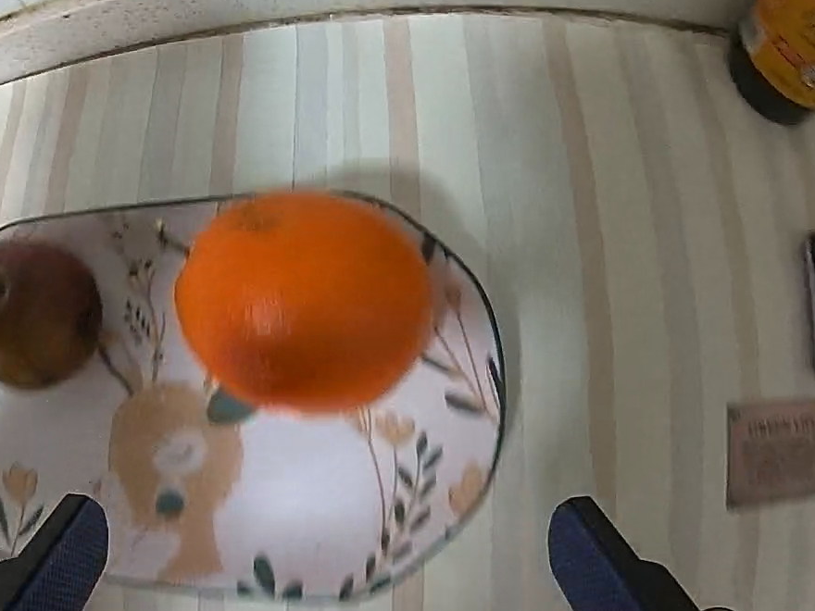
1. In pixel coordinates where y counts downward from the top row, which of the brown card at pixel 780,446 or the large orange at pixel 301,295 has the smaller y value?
the large orange
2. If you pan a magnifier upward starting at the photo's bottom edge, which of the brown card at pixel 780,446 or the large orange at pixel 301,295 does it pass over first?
the brown card
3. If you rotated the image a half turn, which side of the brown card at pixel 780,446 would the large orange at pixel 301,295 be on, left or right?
right
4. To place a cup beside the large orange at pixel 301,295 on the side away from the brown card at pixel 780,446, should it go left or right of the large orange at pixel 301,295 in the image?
left
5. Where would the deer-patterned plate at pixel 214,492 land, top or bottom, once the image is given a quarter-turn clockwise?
top
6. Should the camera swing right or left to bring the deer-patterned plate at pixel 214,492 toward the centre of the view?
left
